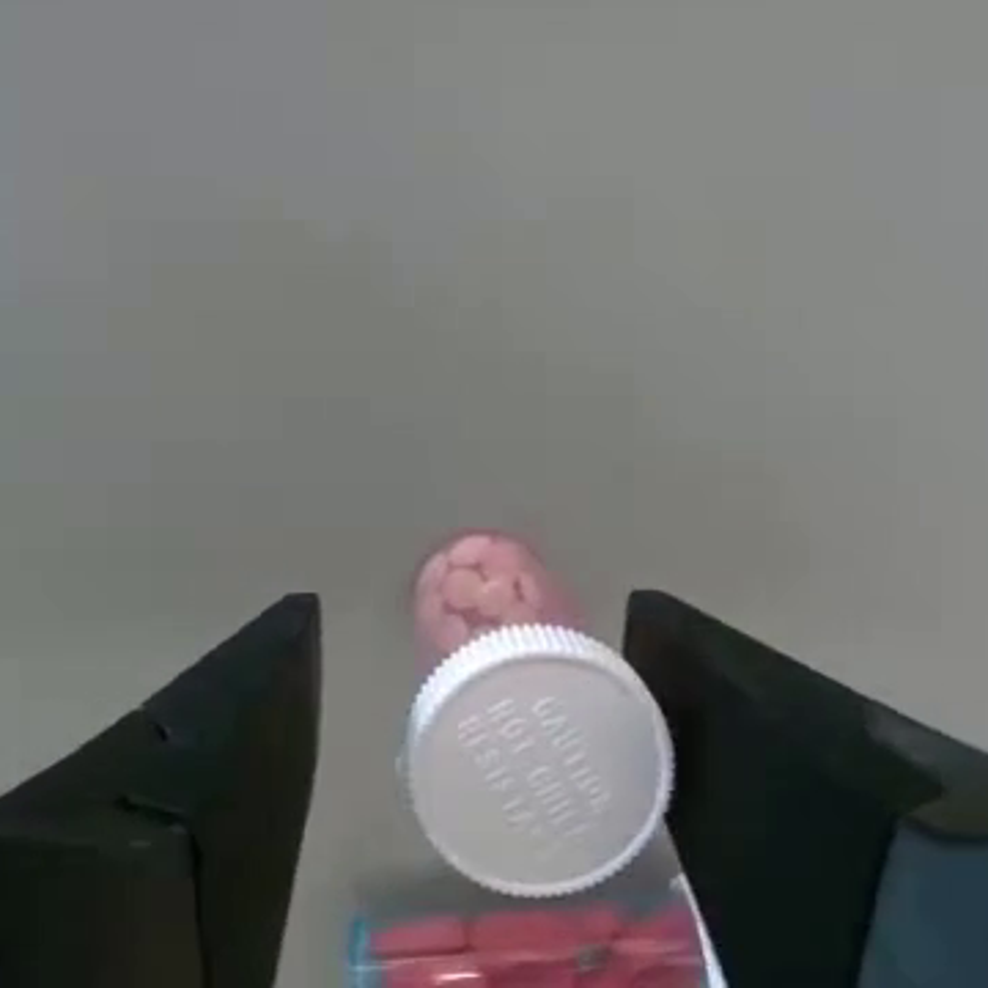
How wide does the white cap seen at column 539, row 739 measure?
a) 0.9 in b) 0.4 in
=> a
